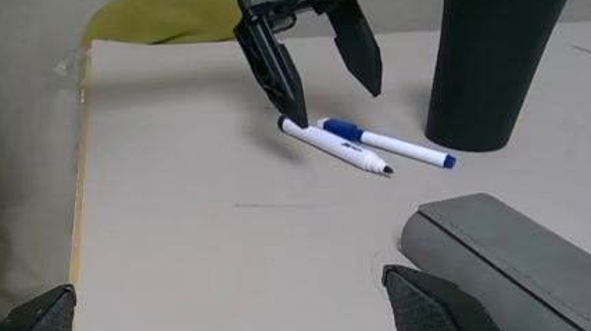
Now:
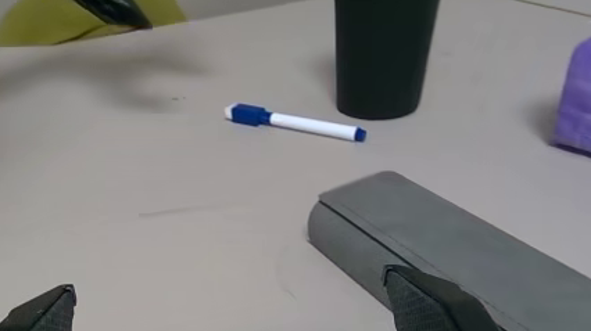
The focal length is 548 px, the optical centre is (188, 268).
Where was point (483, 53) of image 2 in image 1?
[572, 103]
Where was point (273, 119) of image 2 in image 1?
[365, 137]
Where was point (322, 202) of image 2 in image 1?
[421, 213]
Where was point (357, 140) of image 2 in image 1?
[446, 166]
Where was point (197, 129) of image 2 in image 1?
[289, 137]
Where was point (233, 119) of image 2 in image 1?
[325, 133]
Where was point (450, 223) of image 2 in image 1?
[547, 245]
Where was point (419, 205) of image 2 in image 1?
[517, 226]
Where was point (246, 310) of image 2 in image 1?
[340, 300]
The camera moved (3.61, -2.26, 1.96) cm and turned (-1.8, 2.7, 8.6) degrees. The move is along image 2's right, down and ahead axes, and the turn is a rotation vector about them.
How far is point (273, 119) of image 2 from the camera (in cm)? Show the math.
In image 1: (365, 137)
Lens distortion: small
Corrected for the turn = (365, 137) rotated by (1.8, -2.7, -8.6) degrees = (316, 98)
Parallax in x = 316 - 273 = 43 px
Pixels from centre = 316 - 188 = 128 px
Depth = (focal length * move right - pixels from centre * move ahead) / parallax = (548 * 3.61 - 128 * 1.96) / 43 = (1978.28 - 250.88) / 43 = 1727.4 / 43 = 40.2 cm
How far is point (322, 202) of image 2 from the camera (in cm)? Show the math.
In image 1: (421, 213)
Lens distortion: small
Corrected for the turn = (421, 213) rotated by (1.8, -2.7, -8.6) degrees = (380, 165)
Parallax in x = 380 - 322 = 58 px
Pixels from centre = 380 - 188 = 192 px
Depth = (focal length * move right - pixels from centre * move ahead) / parallax = (548 * 3.61 - 192 * 1.96) / 58 = (1978.28 - 376.32) / 58 = 1601.96 / 58 = 27.6 cm
